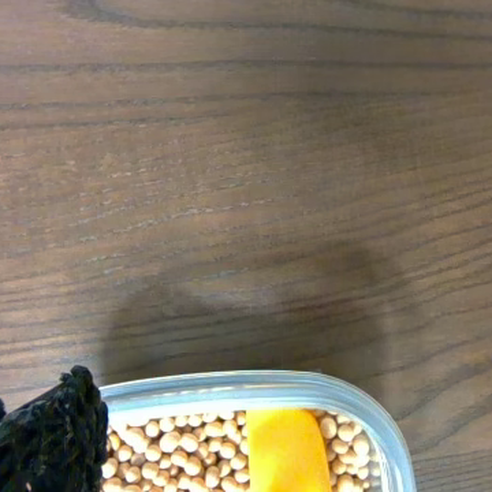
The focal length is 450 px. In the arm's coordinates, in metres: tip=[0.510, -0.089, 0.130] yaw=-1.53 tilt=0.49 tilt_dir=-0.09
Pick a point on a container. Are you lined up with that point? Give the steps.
Container: at (238, 390)
Spot straight below the gripper: (294, 325)
Error right in the picture ≈ -0.023 m
Error up in the picture ≈ -0.015 m
Picture right, in the arm's axes = (cos(yaw), sin(yaw)) = (cos(-1.53), sin(-1.53)) = (0.041, -0.999)
Picture up, in the arm's axes = (-sin(yaw), cos(yaw)) = (0.999, 0.041)
Move = error right · picture right + error up · picture up = -0.023 · (0.041, -0.999) + (-0.015) · (0.999, 0.041) = (-0.016, 0.022) m
Target = tip + move = (0.510, -0.089) + (-0.016, 0.022) = (0.494, -0.067) m
Length of the move = √((-0.016)² + 0.022²) = 0.027 m
Lined up (within 0.02 m)? 0.027 ≥ 0.02, so no
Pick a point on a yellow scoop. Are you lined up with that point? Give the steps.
Yellow scoop: at (286, 444)
Spot straight below the gripper: (294, 325)
Error right in the picture ≈ -0.005 m
Error up in the picture ≈ -0.038 m
Picture right, in the arm's axes = (cos(yaw), sin(yaw)) = (cos(-1.53), sin(-1.53)) = (0.041, -0.999)
Picture up, in the arm's axes = (-sin(yaw), cos(yaw)) = (0.999, 0.041)
Move = error right · picture right + error up · picture up = -0.005 · (0.041, -0.999) + (-0.038) · (0.999, 0.041) = (-0.038, 0.003) m
Target = tip + move = (0.510, -0.089) + (-0.038, 0.003) = (0.472, -0.086) m
Length of the move = √((-0.038)² + 0.003²) = 0.038 m
Lined up (within 0.02 m)? 0.038 ≥ 0.02, so no
